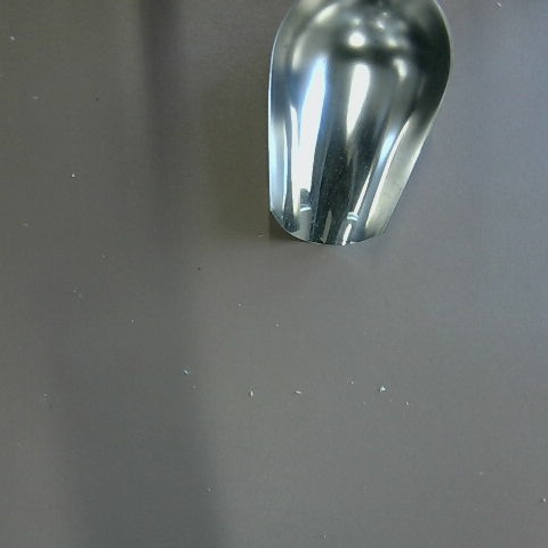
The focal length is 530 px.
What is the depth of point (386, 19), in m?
0.29
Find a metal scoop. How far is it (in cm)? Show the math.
Pixel: (356, 114)
Endpoints: (268, 122), (433, 122)
Size in pixels = 433 − 268 = 165 px
Physical size ≈ 9.1 cm
Depth = focal length × physical size ÷ size in pixels = 530 × 9.1 ÷ 165 = 29.2 cm
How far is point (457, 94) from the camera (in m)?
0.32
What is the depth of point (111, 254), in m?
0.33
